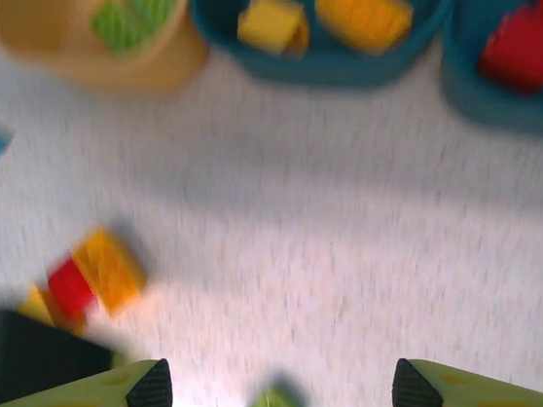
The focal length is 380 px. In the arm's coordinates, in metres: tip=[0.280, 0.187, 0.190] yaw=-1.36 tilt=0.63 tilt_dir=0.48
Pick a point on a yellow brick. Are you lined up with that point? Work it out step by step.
Yellow brick: at (273, 26)
Going straight down, the gripper lands at: (331, 322)
Error right in the image: about -0.030 m
Error up in the image: about 0.206 m
Image right, in the arm's axes = (cos(yaw), sin(yaw)) = (cos(-1.36), sin(-1.36)) = (0.209, -0.978)
Image up, in the arm's axes = (-sin(yaw), cos(yaw)) = (0.978, 0.209)
Move = error right * image right + error up * image up = -0.030 * (0.209, -0.978) + 0.206 * (0.978, 0.209) = (0.195, 0.072) m
Goal = tip + move = (0.280, 0.187) + (0.195, 0.072) = (0.475, 0.259) m
Distance to move = sqrt(0.195^2 + 0.072^2) = 0.208 m
Lined up (within 0.02 m)? 0.208 >= 0.02, so no
